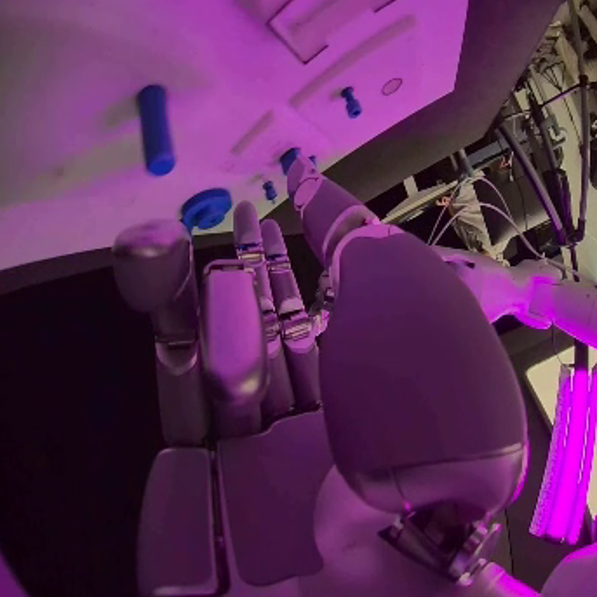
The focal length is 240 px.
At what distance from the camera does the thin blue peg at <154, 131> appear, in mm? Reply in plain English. It's 94 mm away.
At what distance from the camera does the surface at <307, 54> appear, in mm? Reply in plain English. It's 106 mm away.
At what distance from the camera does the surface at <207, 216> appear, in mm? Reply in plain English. It's 257 mm away.
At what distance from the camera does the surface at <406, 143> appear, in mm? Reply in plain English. It's 351 mm away.
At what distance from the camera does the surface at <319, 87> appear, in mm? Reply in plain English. It's 154 mm away.
